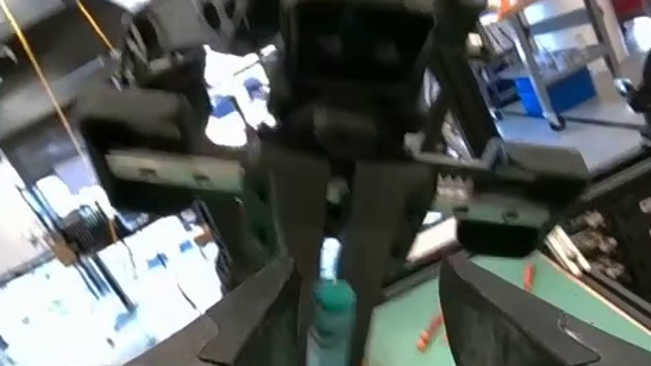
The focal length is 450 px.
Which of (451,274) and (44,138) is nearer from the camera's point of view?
(451,274)

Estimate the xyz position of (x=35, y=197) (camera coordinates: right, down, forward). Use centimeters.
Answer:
(-209.5, 10.7, 324.9)

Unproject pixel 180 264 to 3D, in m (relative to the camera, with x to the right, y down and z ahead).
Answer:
(-1.038, 0.589, 3.230)

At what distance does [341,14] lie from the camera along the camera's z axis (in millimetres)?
149

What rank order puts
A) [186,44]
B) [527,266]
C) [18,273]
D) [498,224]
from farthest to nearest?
[18,273], [527,266], [186,44], [498,224]

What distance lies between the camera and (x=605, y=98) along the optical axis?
8.920 ft

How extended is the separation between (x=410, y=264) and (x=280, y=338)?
22.26 inches

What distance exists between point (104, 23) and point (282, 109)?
368.4 centimetres

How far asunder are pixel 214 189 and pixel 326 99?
0.061 meters

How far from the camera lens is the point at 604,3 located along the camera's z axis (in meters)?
2.540

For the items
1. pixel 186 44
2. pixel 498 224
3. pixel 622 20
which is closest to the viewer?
pixel 498 224

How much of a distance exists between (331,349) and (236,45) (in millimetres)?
200

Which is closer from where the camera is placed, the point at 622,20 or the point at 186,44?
the point at 186,44

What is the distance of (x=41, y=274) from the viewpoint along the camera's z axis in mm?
3190

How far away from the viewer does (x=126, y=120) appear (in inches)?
6.53

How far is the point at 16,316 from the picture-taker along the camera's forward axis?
318.2cm

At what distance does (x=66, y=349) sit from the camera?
312.7 cm

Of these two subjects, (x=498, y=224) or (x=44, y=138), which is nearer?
(x=498, y=224)

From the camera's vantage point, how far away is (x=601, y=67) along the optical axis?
9.209ft

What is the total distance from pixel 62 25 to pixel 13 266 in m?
1.769

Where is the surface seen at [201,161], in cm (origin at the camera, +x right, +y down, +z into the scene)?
(-4.9, -0.8, 18.0)

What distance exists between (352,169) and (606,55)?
2972 mm

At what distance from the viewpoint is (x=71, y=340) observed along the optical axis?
125.80 inches
